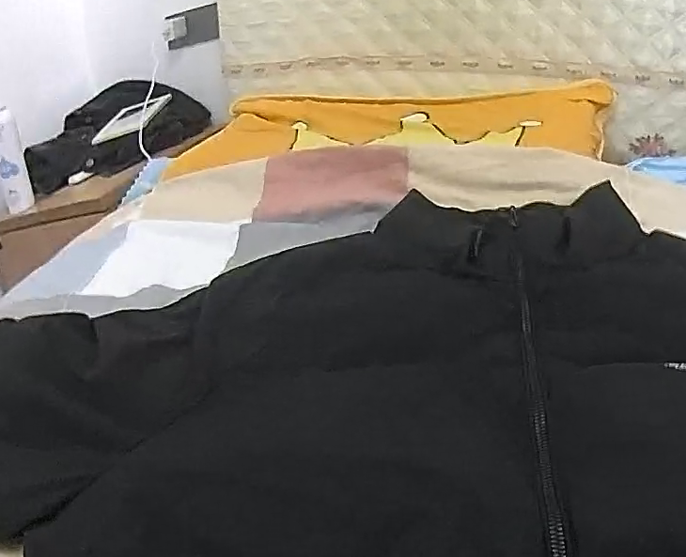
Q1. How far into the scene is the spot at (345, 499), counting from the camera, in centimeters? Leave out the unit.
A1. 24.4

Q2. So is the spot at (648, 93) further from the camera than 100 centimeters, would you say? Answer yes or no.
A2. no

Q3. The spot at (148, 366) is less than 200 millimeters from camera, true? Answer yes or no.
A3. no

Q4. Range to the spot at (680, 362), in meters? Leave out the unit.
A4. 0.295

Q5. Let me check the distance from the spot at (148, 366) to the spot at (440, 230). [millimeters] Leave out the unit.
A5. 250

